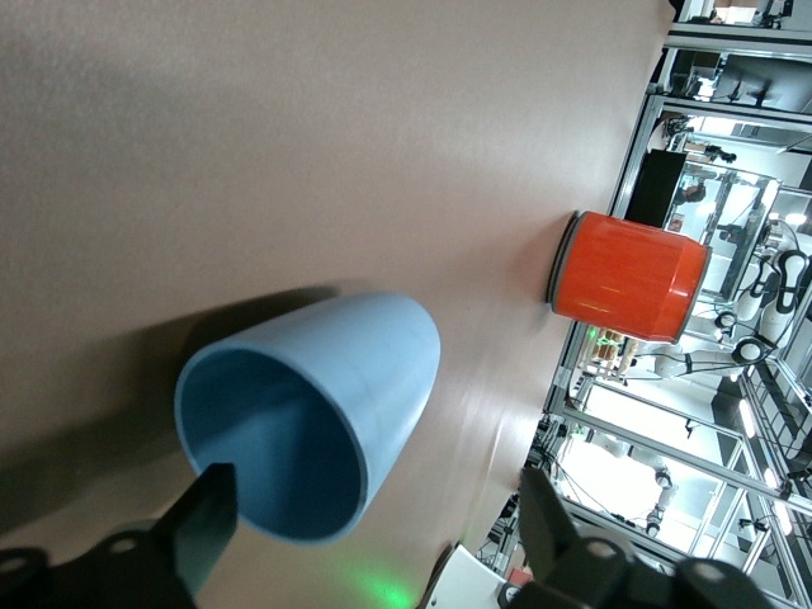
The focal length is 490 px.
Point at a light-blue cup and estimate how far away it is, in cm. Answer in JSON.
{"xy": [297, 418], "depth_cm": 20.9}
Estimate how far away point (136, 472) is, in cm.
17.0
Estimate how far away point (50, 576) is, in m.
0.103
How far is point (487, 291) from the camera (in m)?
0.494
